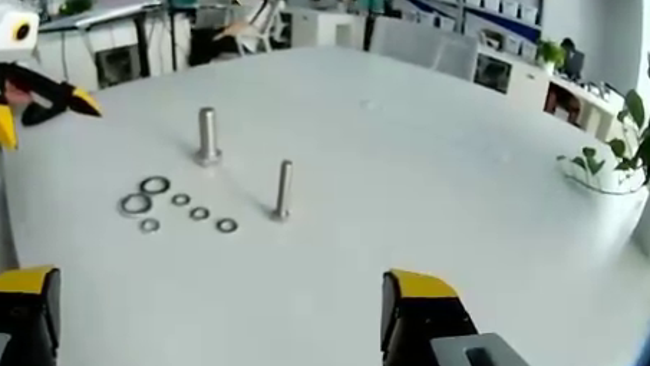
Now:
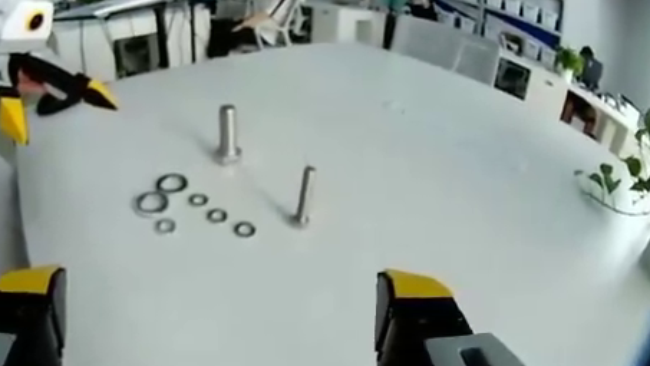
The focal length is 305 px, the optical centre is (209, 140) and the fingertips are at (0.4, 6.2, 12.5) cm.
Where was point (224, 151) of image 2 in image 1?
[205, 153]
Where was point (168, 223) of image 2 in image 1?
[152, 222]
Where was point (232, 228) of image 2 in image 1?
[214, 224]
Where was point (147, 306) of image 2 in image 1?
[135, 303]
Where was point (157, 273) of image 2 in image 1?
[143, 270]
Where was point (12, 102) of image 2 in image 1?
[1, 109]
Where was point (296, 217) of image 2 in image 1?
[276, 212]
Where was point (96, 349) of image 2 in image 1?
[89, 349]
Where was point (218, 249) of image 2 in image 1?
[202, 246]
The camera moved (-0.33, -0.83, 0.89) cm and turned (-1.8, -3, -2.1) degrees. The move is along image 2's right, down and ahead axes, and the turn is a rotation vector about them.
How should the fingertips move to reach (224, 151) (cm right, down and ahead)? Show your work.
Match in image 1: (205, 153)
Lens distortion: small
With the camera's turn undone = (205, 153) rotated by (1.8, 3, 2.1) degrees = (221, 144)
Disparity in y = 144 - 151 = -7 px, too small to triangulate
Estimated depth ≈ 34.6 cm
Right of the camera = (x - centre x) * depth / focal length = (224 - 209) * 34.6 / 305 = 1.7 cm
Down from the camera = (y - centre y) * depth / focal length = (151 - 140) * 34.6 / 305 = 1.2 cm
Offset = (right, down, depth) - fingertips = (1.7, 1.2, 34.6) - (0.4, 6.2, 12.5) = (1.3, -5.0, 22.1) cm
Between the fingers? no
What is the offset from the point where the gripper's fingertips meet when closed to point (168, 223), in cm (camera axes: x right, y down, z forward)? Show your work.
Match in image 1: (152, 222)
Lens distortion: too large to triangulate
Estimated depth ≈ 26.7 cm
Right of the camera ≈ -3.7 cm
Down from the camera ≈ 7.4 cm
Offset = (right, down, depth) - fingertips = (-3.7, 7.4, 26.7) - (0.4, 6.2, 12.5) = (-4.1, 1.2, 14.2) cm
Between the fingers? no
